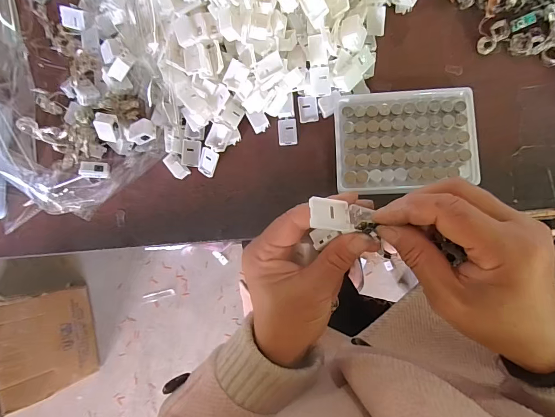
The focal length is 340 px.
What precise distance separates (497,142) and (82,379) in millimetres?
1234

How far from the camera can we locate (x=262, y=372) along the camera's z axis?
24.9cm

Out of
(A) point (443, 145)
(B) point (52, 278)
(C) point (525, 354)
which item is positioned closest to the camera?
(C) point (525, 354)

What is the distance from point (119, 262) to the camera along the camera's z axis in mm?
1148

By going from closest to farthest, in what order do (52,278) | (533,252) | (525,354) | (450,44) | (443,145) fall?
(533,252), (525,354), (443,145), (450,44), (52,278)

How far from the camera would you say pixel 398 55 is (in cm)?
35.6

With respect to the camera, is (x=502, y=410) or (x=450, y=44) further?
(x=450, y=44)

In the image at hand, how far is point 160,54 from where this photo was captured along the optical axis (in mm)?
351

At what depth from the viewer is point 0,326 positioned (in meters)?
0.872

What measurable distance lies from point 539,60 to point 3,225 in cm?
59.3

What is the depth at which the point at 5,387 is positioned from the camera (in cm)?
83.6

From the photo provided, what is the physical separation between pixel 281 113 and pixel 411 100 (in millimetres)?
131

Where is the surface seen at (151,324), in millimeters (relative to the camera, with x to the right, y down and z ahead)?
(-391, 364, 1109)

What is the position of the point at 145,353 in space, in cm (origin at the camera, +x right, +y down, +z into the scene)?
(-40.8, 45.1, 110.1)

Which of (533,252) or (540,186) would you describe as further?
(540,186)

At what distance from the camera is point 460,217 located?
0.175 m

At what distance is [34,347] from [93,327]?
23.7 cm

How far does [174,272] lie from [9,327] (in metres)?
0.406

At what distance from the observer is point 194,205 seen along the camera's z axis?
0.373m

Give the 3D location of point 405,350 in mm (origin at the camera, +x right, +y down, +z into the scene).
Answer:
(140, 154, 364)

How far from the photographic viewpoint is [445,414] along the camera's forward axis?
18.6 cm

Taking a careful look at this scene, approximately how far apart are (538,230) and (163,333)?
111.7 cm
